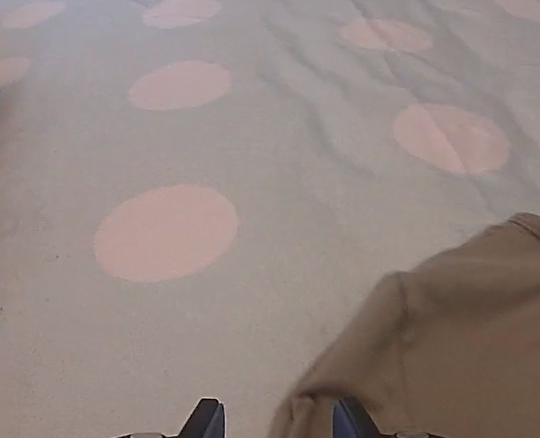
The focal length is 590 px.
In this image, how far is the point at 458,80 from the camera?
38.7 cm

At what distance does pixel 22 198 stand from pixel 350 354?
0.679ft

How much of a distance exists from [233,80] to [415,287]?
0.719ft

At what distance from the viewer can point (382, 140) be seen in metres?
0.334

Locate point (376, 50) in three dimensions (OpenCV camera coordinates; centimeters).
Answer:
(7.9, -12.8, 42.3)

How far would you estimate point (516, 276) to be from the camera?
0.793 feet

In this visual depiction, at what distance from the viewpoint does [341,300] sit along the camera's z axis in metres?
0.246

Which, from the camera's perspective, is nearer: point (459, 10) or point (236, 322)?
point (236, 322)

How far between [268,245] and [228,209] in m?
0.034

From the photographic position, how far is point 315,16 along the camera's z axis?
47.8 cm

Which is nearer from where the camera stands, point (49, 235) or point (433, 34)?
point (49, 235)

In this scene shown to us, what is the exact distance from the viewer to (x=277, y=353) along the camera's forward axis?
0.745ft

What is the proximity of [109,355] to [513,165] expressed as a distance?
237 millimetres

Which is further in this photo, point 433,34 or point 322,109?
point 433,34

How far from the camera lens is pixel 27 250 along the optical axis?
0.918 feet

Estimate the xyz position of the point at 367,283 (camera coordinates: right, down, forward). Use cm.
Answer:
(4.3, 2.8, 25.2)

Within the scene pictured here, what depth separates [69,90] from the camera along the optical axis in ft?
1.326

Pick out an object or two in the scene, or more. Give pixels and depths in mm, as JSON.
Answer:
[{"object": "bed", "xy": [280, 7], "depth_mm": 495}]
